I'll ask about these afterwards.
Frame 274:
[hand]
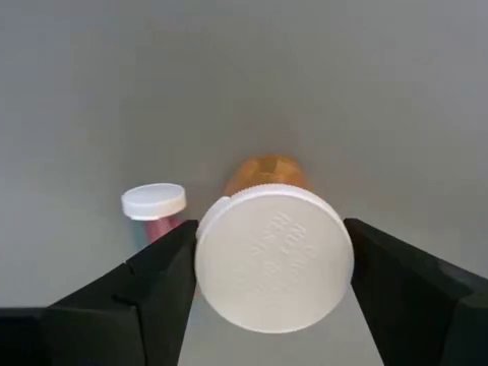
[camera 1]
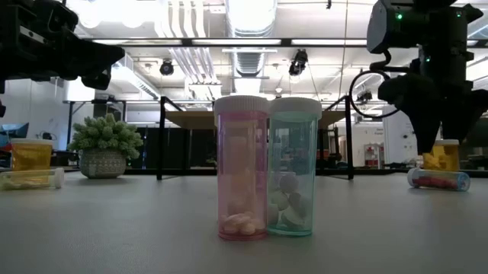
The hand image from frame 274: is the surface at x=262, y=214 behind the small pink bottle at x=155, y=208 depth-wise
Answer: no
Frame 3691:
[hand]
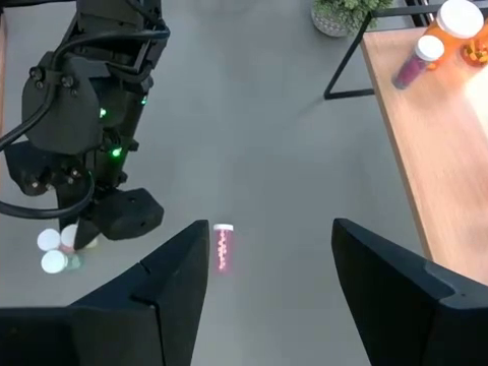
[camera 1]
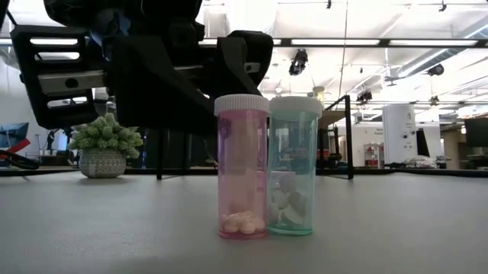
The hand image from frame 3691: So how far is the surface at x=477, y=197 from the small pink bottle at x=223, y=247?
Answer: approximately 30.5 centimeters
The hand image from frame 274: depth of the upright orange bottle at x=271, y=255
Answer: approximately 8.7 centimeters
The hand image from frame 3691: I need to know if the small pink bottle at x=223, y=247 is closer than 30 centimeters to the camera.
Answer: no
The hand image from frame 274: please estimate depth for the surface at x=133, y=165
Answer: approximately 15.0 centimeters
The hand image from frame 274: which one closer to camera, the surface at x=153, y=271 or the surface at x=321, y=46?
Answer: the surface at x=153, y=271
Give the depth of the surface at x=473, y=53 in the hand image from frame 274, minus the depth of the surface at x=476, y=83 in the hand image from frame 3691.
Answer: -26.0 centimeters
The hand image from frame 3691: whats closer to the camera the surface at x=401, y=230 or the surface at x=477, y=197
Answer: the surface at x=477, y=197
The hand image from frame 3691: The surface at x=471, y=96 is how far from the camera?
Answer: approximately 38.3 centimeters
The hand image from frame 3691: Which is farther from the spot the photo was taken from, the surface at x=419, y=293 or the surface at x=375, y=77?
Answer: the surface at x=375, y=77
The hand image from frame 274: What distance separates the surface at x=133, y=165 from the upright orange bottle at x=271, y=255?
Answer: approximately 8.9 centimeters
